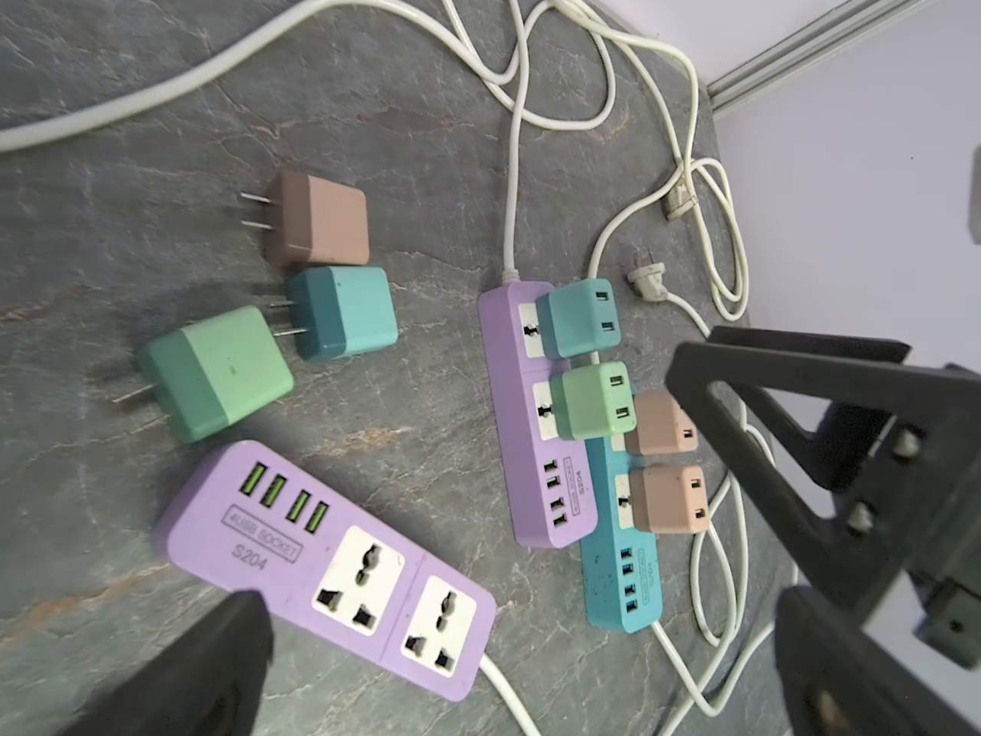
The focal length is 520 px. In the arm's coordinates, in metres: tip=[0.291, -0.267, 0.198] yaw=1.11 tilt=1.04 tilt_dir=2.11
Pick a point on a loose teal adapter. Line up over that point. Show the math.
Loose teal adapter: pixel (343, 312)
Going straight down, the gripper lands at: (214, 569)
Offset right in the image ~ 0.032 m
Offset up in the image ~ 0.109 m
Image right, in the arm's axes = (cos(yaw), sin(yaw)) = (cos(1.11), sin(1.11)) = (0.445, 0.896)
Image up, in the arm's axes = (-sin(yaw), cos(yaw)) = (-0.896, 0.445)
Move = offset right * image right + offset up * image up = 0.032 * (0.445, 0.896) + 0.109 * (-0.896, 0.445) = (-0.083, 0.077) m
Goal = tip + move = (0.291, -0.267) + (-0.083, 0.077) = (0.208, -0.190) m
Length of the move = sqrt((-0.083)**2 + 0.077**2) = 0.113 m
Lined up before moving (within 0.02 m)? 0.113 >= 0.02, so no
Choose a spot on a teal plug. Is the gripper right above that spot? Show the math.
Teal plug: pixel (578, 318)
Going straight down, the gripper lands at: (214, 569)
Offset right in the image ~ 0.162 m
Offset up in the image ~ 0.127 m
Image right, in the arm's axes = (cos(yaw), sin(yaw)) = (cos(1.11), sin(1.11)) = (0.445, 0.896)
Image up, in the arm's axes = (-sin(yaw), cos(yaw)) = (-0.896, 0.445)
Move = offset right * image right + offset up * image up = 0.162 * (0.445, 0.896) + 0.127 * (-0.896, 0.445) = (-0.042, 0.202) m
Goal = tip + move = (0.291, -0.267) + (-0.042, 0.202) = (0.249, -0.065) m
Length of the move = sqrt((-0.042)**2 + 0.202**2) = 0.206 m
Lined up (within 0.02 m)? 0.206 >= 0.02, so no
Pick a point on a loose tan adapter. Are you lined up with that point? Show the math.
Loose tan adapter: pixel (320, 218)
Going straight down, the gripper lands at: (214, 569)
Offset right in the image ~ 0.014 m
Offset up in the image ~ 0.152 m
Image right, in the arm's axes = (cos(yaw), sin(yaw)) = (cos(1.11), sin(1.11)) = (0.445, 0.896)
Image up, in the arm's axes = (-sin(yaw), cos(yaw)) = (-0.896, 0.445)
Move = offset right * image right + offset up * image up = 0.014 * (0.445, 0.896) + 0.152 * (-0.896, 0.445) = (-0.130, 0.080) m
Goal = tip + move = (0.291, -0.267) + (-0.130, 0.080) = (0.161, -0.187) m
Length of the move = sqrt((-0.130)**2 + 0.080**2) = 0.153 m
Lined up (within 0.02 m)? 0.153 >= 0.02, so no
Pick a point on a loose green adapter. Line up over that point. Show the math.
Loose green adapter: pixel (213, 374)
Going straight down, the gripper lands at: (214, 569)
Offset right in the image ~ -0.020 m
Offset up in the image ~ 0.072 m
Image right, in the arm's axes = (cos(yaw), sin(yaw)) = (cos(1.11), sin(1.11)) = (0.445, 0.896)
Image up, in the arm's axes = (-sin(yaw), cos(yaw)) = (-0.896, 0.445)
Move = offset right * image right + offset up * image up = -0.020 * (0.445, 0.896) + 0.072 * (-0.896, 0.445) = (-0.073, 0.014) m
Goal = tip + move = (0.291, -0.267) + (-0.073, 0.014) = (0.218, -0.253) m
Length of the move = sqrt((-0.073)**2 + 0.014**2) = 0.074 m
Lined up before moving (within 0.02 m)? 0.074 >= 0.02, so no
